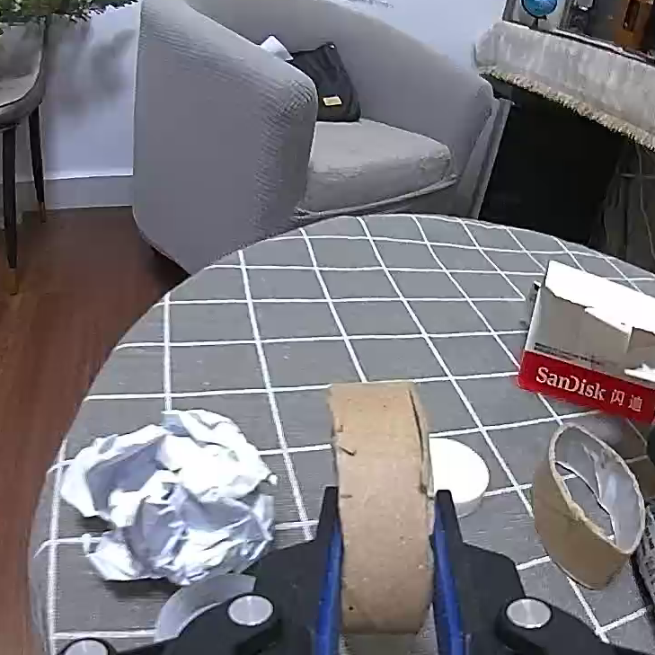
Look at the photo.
how long is the cardboard tape core at x=380, y=500 actually, not in the image
In centimeters, please. Leave out the unit.
5.3
I'm about to grab the cardboard tape core at x=380, y=500. How wide is it? In centimeters, please. Leave out the unit.
1.7
What's farther from the viewpoint: the cardboard tape core at x=380, y=500 or the crumpled paper at x=176, y=495?
crumpled paper
Please determine how far apart the table at x=302, y=311 and the cardboard tape core at x=380, y=500 are. In centimeters, please. Leave out the unit.
17.9
Tell me how far into the scene the table at x=302, y=311 sits, measured from the camera. In centimeters, please. Leave out the unit.
26.6
